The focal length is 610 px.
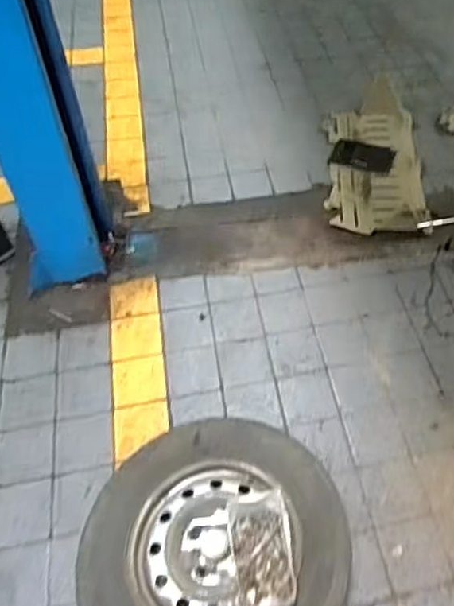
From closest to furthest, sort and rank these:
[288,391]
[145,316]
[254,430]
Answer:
[254,430], [288,391], [145,316]

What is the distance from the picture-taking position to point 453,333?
1878 mm

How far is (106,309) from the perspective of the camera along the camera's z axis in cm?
209.5

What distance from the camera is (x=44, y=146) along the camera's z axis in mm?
1661

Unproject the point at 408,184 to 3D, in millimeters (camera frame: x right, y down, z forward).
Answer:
(688, -449, 2209)

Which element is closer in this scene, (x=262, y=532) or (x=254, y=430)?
(x=262, y=532)

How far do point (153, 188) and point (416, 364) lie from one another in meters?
1.22

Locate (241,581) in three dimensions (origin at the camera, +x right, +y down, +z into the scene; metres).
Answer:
(0.038, 0.579, 1.366)

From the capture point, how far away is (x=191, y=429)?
1583mm

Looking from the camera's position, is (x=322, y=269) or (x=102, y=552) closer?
(x=102, y=552)

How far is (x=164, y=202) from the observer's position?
2.35 meters

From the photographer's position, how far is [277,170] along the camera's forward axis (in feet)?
7.81

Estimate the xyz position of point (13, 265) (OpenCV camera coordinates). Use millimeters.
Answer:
(-728, -142, 2209)

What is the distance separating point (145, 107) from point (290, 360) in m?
1.49

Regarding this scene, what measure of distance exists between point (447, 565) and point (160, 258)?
131.4 cm

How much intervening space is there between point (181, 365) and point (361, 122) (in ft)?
4.54

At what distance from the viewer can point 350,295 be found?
6.543 ft

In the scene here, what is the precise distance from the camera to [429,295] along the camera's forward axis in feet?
6.44

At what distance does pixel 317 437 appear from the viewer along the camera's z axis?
1.71m

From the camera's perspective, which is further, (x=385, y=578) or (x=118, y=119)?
(x=118, y=119)

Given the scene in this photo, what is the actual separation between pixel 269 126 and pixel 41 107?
46.24 inches

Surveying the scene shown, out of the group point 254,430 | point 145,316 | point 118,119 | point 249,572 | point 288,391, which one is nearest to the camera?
point 249,572

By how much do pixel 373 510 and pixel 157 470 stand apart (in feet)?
1.80
